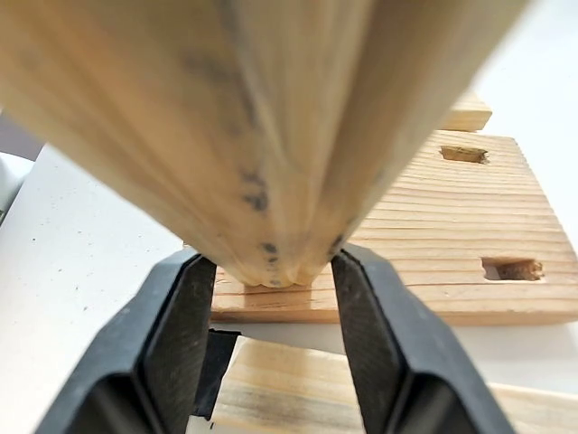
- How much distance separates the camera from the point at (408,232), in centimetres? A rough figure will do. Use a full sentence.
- From the viewpoint of this photo, the point at (408,232) is 14 centimetres away.
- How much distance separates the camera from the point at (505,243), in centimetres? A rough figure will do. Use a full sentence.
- From the viewpoint of this photo, the point at (505,243) is 14 centimetres away.
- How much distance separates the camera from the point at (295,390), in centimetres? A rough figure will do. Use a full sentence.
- From the viewpoint of this photo, the point at (295,390) is 11 centimetres away.
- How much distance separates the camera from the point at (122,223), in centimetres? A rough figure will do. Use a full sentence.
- From the viewpoint of this photo, the point at (122,223) is 17 centimetres away.
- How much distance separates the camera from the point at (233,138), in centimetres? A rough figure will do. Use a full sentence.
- From the viewpoint of this photo, the point at (233,138) is 4 centimetres away.
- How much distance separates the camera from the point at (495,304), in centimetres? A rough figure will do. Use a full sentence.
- From the viewpoint of this photo, the point at (495,304) is 13 centimetres away.
